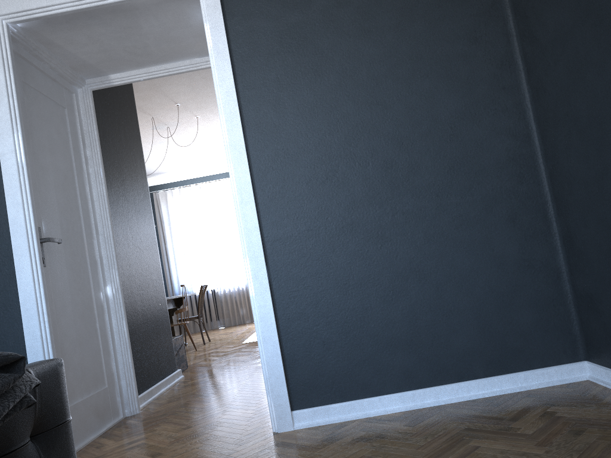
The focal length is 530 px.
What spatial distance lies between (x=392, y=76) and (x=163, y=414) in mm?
2365

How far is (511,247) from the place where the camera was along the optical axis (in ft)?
8.05

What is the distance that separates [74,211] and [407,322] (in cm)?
210

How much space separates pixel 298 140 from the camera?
2.52m

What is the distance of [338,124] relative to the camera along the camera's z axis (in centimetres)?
252

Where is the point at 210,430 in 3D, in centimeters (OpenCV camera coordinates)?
(-48, 97, 266)

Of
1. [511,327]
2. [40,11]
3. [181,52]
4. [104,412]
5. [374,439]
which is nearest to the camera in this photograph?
[374,439]

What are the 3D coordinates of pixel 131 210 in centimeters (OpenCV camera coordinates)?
(-136, -21, 414)

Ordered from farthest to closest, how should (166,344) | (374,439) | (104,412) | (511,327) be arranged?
(166,344)
(104,412)
(511,327)
(374,439)

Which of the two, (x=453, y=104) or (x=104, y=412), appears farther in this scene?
(x=104, y=412)

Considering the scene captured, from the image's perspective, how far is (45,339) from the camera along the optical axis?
2490mm

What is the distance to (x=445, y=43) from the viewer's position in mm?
2530

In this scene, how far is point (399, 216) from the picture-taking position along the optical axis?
8.14 ft

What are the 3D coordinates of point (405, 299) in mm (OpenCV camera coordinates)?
(464, 289, 2456)

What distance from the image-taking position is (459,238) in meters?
2.46

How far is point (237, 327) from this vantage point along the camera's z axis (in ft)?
30.6

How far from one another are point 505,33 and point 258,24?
1187 millimetres

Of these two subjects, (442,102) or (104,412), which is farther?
(104,412)

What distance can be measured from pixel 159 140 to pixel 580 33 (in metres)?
6.58

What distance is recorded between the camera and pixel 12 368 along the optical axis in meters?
1.38

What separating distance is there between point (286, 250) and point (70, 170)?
5.34 feet

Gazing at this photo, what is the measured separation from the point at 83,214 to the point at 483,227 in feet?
7.79

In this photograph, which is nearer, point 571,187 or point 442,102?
point 571,187
